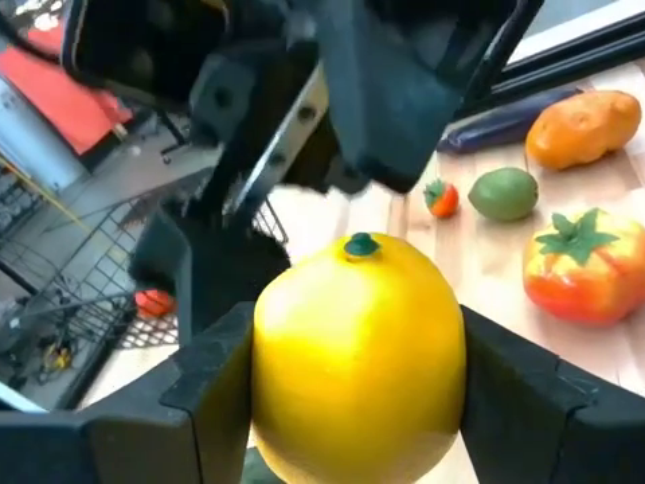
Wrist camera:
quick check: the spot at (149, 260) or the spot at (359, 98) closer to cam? The spot at (359, 98) is closer to the camera.
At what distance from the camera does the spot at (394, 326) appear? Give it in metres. Estimated at 0.082 m.
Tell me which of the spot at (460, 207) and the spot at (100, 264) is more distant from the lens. The spot at (100, 264) is the farther one.
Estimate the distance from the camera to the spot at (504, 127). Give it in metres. Close to 0.490 m.
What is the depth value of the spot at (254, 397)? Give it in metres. 0.089 m or so.
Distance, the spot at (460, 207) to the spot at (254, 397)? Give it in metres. Approximately 0.411 m.
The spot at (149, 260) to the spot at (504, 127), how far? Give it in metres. About 0.442 m.
